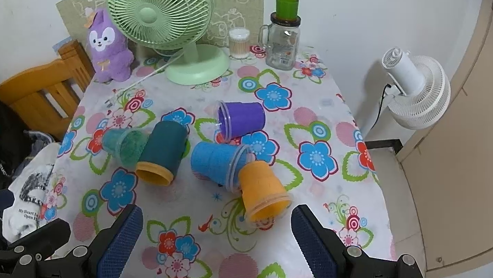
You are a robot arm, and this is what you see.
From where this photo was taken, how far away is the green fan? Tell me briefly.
305 millimeters, roughly.

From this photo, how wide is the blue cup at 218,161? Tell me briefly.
The blue cup at 218,161: about 82 millimeters.

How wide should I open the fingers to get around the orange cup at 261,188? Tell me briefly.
About 60 millimeters, judging by the image.

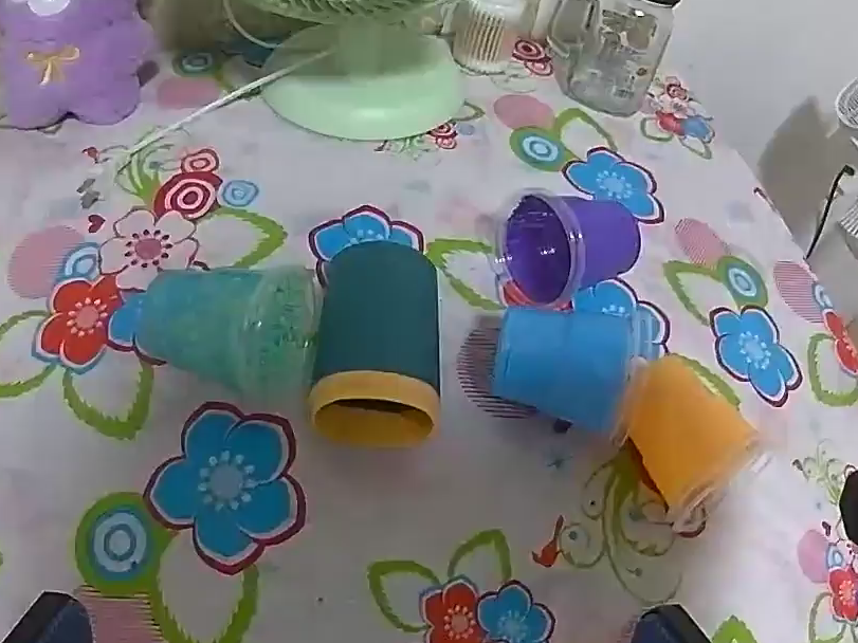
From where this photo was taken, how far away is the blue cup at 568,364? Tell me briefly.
327 millimeters, roughly.

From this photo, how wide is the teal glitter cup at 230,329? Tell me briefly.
The teal glitter cup at 230,329: about 62 millimeters.

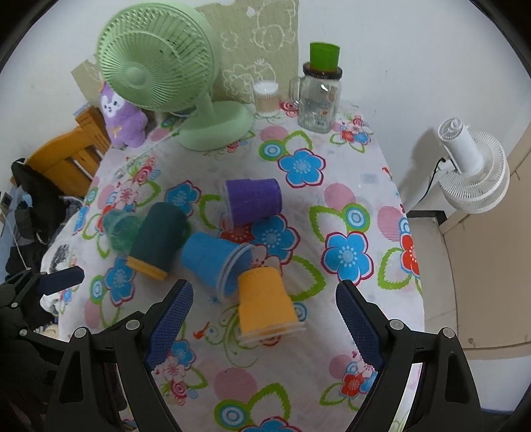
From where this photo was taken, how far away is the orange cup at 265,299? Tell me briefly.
206 millimeters, roughly.

